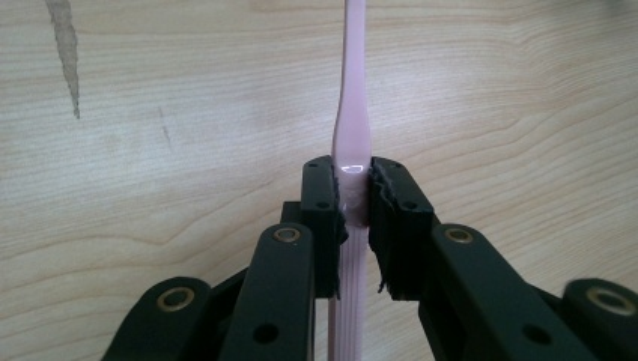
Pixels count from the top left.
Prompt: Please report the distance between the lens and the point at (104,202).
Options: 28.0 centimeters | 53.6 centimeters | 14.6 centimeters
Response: 14.6 centimeters

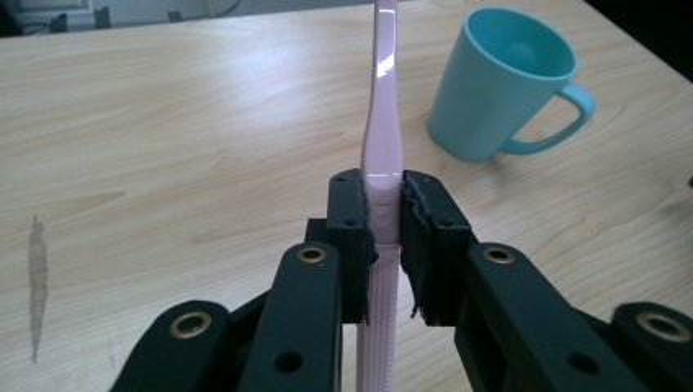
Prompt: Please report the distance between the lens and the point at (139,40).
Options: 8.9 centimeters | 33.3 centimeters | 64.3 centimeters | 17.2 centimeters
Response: 33.3 centimeters

